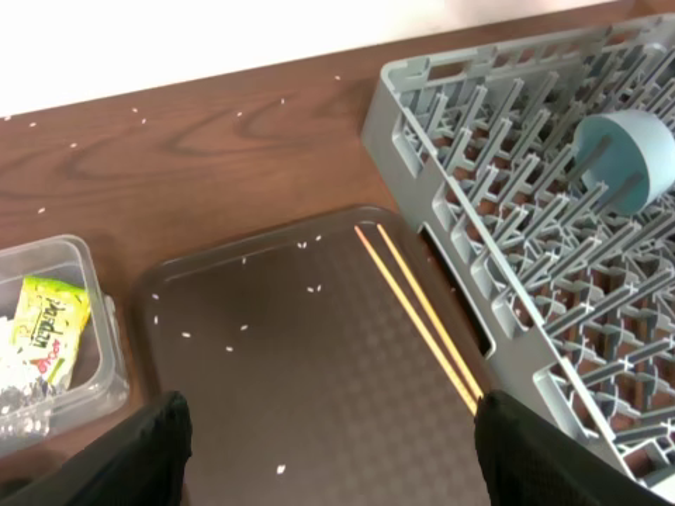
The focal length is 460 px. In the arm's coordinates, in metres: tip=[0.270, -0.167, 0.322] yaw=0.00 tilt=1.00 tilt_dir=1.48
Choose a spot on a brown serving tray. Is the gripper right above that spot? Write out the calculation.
Brown serving tray: pixel (305, 371)
Going straight down, the gripper lands at: (278, 497)
Offset right in the image ≈ 0.019 m
Offset up in the image ≈ 0.103 m
Image right, in the arm's axes = (cos(yaw), sin(yaw)) = (cos(0.00), sin(0.00)) = (1.000, 0.000)
Image up, in the arm's axes = (-sin(yaw), cos(yaw)) = (0.000, 1.000)
Move = offset right * image right + offset up * image up = 0.019 * (1.000, 0.000) + 0.103 * (0.000, 1.000) = (0.019, 0.103) m
Goal = tip + move = (0.270, -0.167) + (0.019, 0.103) = (0.289, -0.064) m
Length of the move = sqrt(0.019^2 + 0.103^2) = 0.105 m
Lined up (within 0.02 m)? 0.105 >= 0.02, so no
